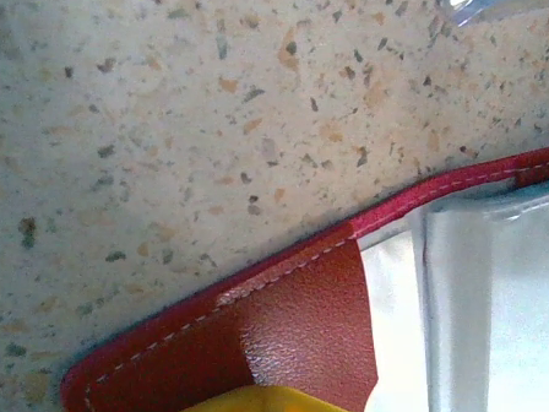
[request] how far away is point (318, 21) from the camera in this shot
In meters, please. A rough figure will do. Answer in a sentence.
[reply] The z-distance from the camera to point (318, 21) is 0.08 meters.
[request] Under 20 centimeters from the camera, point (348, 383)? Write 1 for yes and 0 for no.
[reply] 1
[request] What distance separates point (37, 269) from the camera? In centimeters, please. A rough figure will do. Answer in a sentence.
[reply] Point (37, 269) is at a depth of 6 centimeters.
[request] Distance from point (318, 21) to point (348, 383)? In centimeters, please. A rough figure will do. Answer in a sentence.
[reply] The actual distance between point (348, 383) and point (318, 21) is close to 7 centimeters.
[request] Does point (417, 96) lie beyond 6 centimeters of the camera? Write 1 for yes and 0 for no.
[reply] 1
